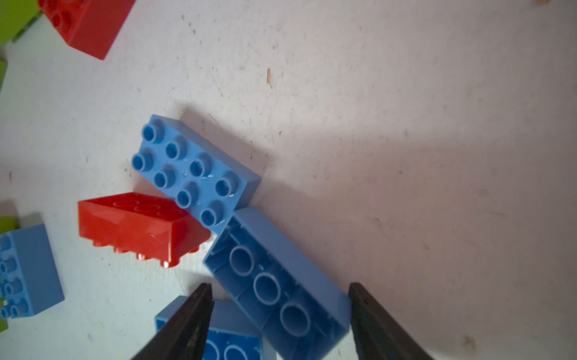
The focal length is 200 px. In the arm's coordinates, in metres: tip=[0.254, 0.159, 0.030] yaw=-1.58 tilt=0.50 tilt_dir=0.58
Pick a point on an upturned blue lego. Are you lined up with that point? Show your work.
Upturned blue lego: at (274, 286)
Going straight down, the gripper lands at: (274, 294)
Gap right in the image ~ 0.001 m
Gap up in the image ~ 0.005 m
Image right, in the arm's axes = (cos(yaw), sin(yaw)) = (cos(-1.58), sin(-1.58)) = (-0.009, -1.000)
Image up, in the arm's axes = (-sin(yaw), cos(yaw)) = (1.000, -0.009)
Move = gap right * image right + gap up * image up = 0.001 * (-0.009, -1.000) + 0.005 * (1.000, -0.009) = (0.005, -0.001) m
New position = tip + move = (0.254, 0.159) + (0.005, -0.001) = (0.259, 0.158) m
Length of the move = sqrt(0.005**2 + (-0.001)**2) = 0.005 m
Lined up (within 0.02 m)? 0.005 < 0.02, so yes
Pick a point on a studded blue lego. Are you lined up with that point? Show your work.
Studded blue lego: at (193, 167)
Going straight down, the gripper lands at: (274, 294)
Gap right in the image ~ -0.043 m
Gap up in the image ~ 0.056 m
Image right, in the arm's axes = (cos(yaw), sin(yaw)) = (cos(-1.58), sin(-1.58)) = (-0.009, -1.000)
Image up, in the arm's axes = (-sin(yaw), cos(yaw)) = (1.000, -0.009)
Move = gap right * image right + gap up * image up = -0.043 * (-0.009, -1.000) + 0.056 * (1.000, -0.009) = (0.056, 0.042) m
New position = tip + move = (0.254, 0.159) + (0.056, 0.042) = (0.310, 0.201) m
Length of the move = sqrt(0.056**2 + 0.042**2) = 0.070 m
Lined up (within 0.02 m)? 0.070 >= 0.02, so no
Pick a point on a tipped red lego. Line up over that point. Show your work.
Tipped red lego: at (140, 223)
Going straight down, the gripper lands at: (274, 294)
Gap right in the image ~ -0.066 m
Gap up in the image ~ 0.029 m
Image right, in the arm's axes = (cos(yaw), sin(yaw)) = (cos(-1.58), sin(-1.58)) = (-0.009, -1.000)
Image up, in the arm's axes = (-sin(yaw), cos(yaw)) = (1.000, -0.009)
Move = gap right * image right + gap up * image up = -0.066 * (-0.009, -1.000) + 0.029 * (1.000, -0.009) = (0.030, 0.066) m
New position = tip + move = (0.254, 0.159) + (0.030, 0.066) = (0.284, 0.225) m
Length of the move = sqrt(0.030**2 + 0.066**2) = 0.072 m
Lined up already (within 0.02 m)? 0.072 >= 0.02, so no
